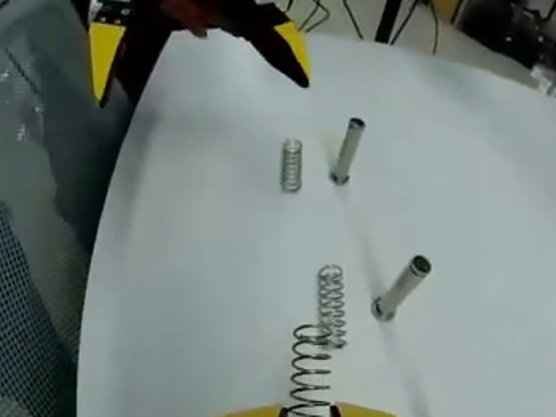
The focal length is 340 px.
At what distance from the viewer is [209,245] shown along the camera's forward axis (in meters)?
0.223

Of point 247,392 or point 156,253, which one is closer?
point 247,392

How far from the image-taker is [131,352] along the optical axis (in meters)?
0.169

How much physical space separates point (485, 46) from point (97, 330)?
18.502 ft

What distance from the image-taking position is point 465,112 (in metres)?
0.417

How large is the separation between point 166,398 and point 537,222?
1.240ft

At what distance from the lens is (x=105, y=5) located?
15.7cm

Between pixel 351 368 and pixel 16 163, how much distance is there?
267 millimetres

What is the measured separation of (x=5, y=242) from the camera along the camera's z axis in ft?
0.558

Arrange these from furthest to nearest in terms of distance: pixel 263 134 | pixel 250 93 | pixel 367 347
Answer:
pixel 250 93
pixel 263 134
pixel 367 347

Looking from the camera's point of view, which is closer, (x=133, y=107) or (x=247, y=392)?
(x=247, y=392)

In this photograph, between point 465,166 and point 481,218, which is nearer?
point 481,218

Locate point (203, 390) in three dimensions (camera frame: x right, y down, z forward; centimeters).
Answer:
(-4.2, 9.6, 15.9)

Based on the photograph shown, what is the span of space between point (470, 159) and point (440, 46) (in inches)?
150.61

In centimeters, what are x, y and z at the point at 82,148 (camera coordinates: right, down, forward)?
(-17.2, -5.9, 26.0)

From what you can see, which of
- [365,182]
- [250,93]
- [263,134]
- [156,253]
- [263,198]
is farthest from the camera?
[250,93]

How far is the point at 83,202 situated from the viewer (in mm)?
252

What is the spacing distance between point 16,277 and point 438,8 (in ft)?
18.427

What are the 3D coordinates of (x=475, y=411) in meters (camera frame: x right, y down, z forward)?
(0.125, 0.124, 0.157)

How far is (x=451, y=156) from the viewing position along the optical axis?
331 mm

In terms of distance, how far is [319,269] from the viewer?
0.716 ft

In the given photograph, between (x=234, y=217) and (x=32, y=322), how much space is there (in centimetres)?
16.4

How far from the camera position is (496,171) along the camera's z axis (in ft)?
1.085
